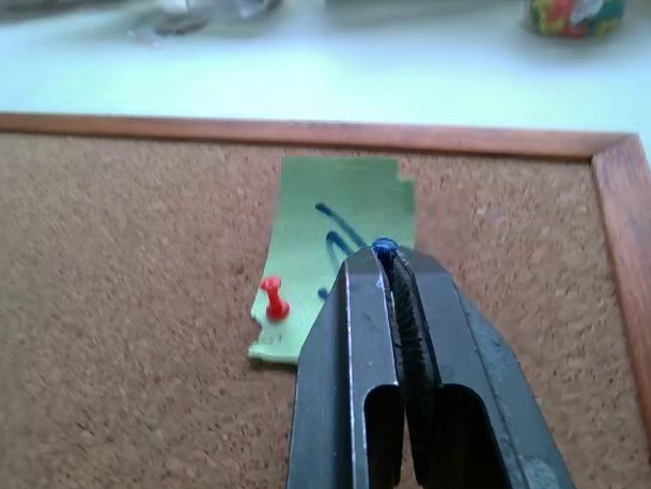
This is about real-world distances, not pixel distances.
the point at 381,311 to the point at 27,318 straight line - 13.6cm.
deeper object, the point at 106,317 vs the point at 314,354 - The point at 106,317.
camera depth of the point at 415,227 - 15.0cm.
